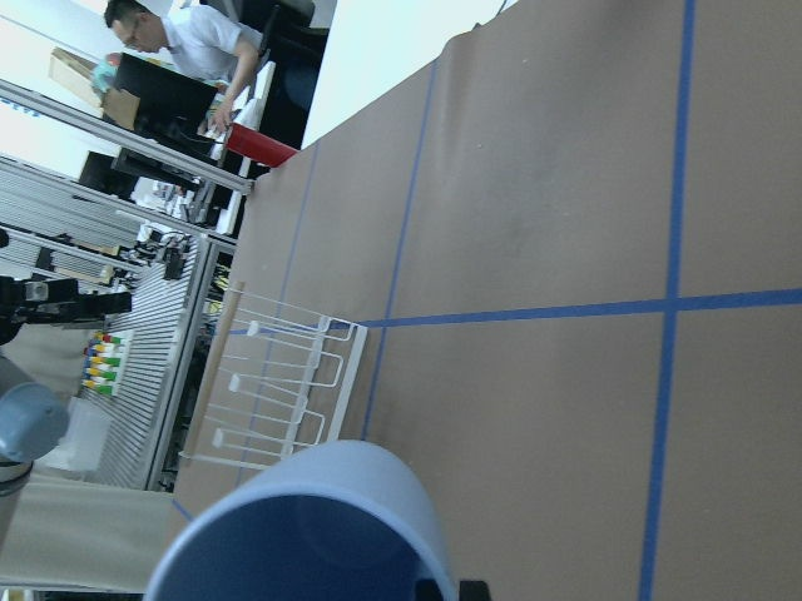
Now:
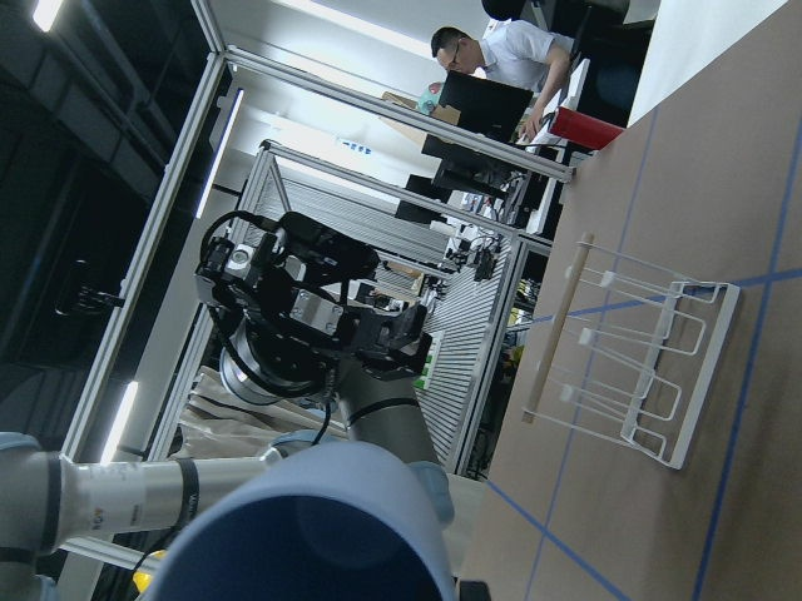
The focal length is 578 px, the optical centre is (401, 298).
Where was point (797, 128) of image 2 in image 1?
[409, 193]
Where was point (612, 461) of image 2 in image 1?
hidden
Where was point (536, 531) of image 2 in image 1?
hidden
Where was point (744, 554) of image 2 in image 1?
hidden
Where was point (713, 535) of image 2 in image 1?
hidden
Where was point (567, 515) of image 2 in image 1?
hidden
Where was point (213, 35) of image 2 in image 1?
out of view
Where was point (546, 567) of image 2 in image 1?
hidden
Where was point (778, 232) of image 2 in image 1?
[394, 282]
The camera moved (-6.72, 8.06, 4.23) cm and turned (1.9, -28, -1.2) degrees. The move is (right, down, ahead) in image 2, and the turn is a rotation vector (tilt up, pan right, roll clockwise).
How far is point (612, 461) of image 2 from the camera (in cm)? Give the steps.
Match in image 1: hidden, so can't triangulate
Estimated depth: about 81.7 cm
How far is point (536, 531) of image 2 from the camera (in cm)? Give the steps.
Match in image 1: hidden, so can't triangulate
Estimated depth: about 96.4 cm
